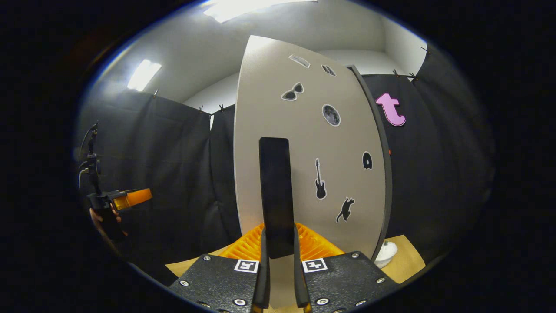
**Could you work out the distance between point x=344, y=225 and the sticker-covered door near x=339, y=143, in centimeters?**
About 13.3 cm.

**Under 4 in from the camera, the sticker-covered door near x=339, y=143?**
No.

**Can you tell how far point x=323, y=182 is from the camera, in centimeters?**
Around 16.0 cm.

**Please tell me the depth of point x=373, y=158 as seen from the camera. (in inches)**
Point x=373, y=158 sits about 8.1 in away.

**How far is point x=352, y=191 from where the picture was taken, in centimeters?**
Somewhere near 17.5 cm.

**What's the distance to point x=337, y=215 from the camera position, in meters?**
0.160 m.

